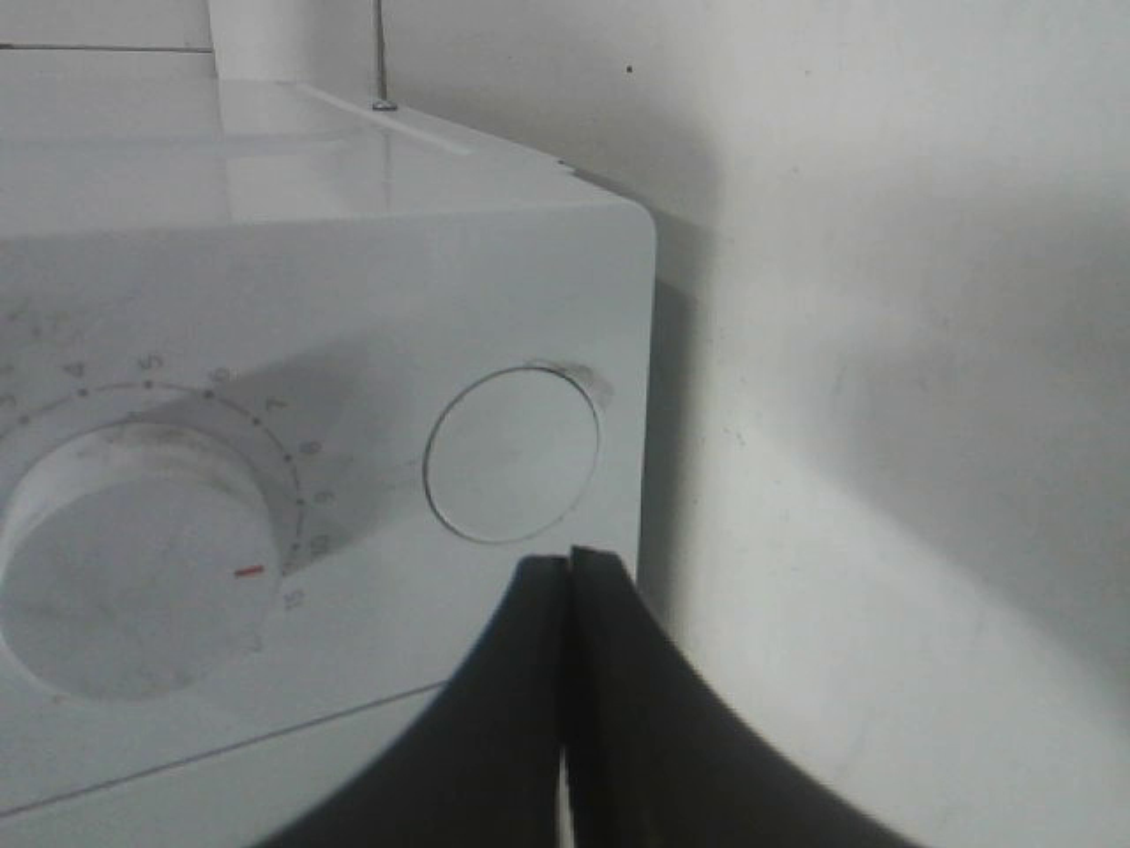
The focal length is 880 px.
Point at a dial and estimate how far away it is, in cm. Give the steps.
Position in the image: (138, 552)
Opposite edges: (140, 423), (140, 698)
Size in the image = 698 − 423 = 275 px
True size ≈ 4.2 cm
Distance from the camera = focal length × true size ÷ size in the image = 880 × 4.2 ÷ 275 = 13.4 cm
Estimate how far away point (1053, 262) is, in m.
0.111
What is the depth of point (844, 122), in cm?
14.1
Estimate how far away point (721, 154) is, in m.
0.171
